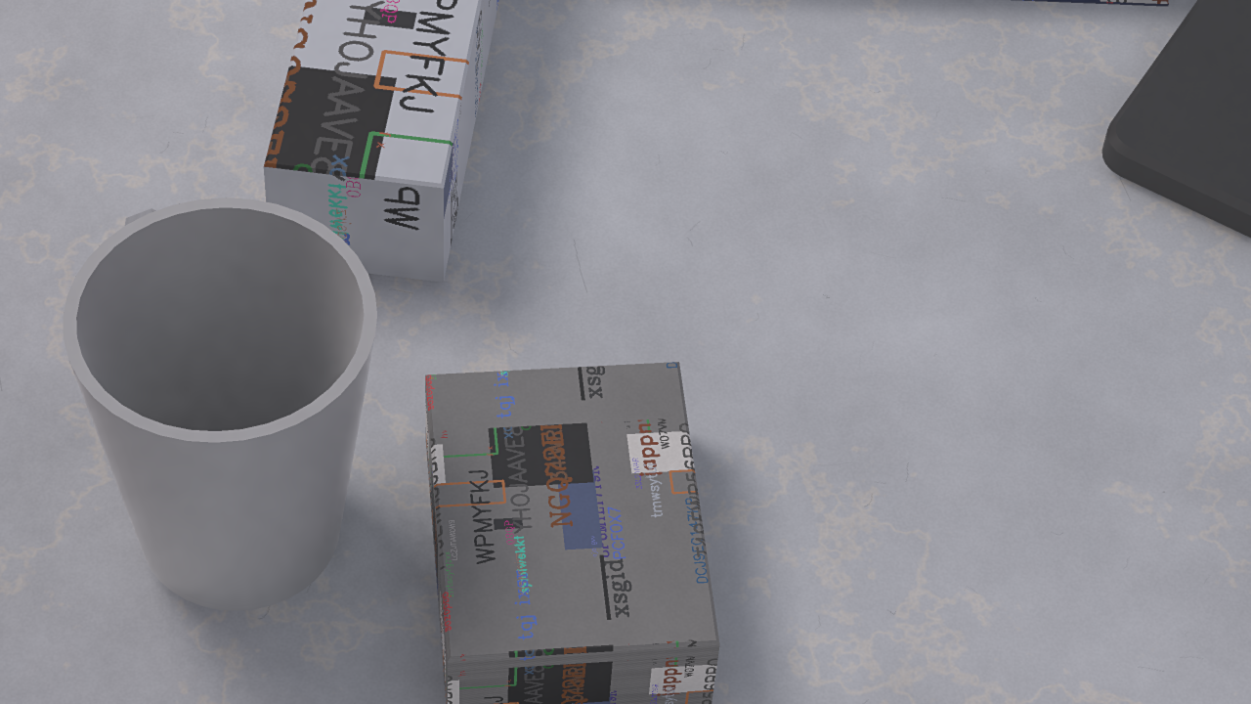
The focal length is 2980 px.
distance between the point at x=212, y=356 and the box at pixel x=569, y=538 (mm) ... 98
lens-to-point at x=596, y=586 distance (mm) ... 693
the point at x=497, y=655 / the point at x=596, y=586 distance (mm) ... 30
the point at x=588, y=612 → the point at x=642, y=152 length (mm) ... 171
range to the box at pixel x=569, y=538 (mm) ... 701
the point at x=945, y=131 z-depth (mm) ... 825
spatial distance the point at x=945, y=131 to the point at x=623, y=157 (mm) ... 90
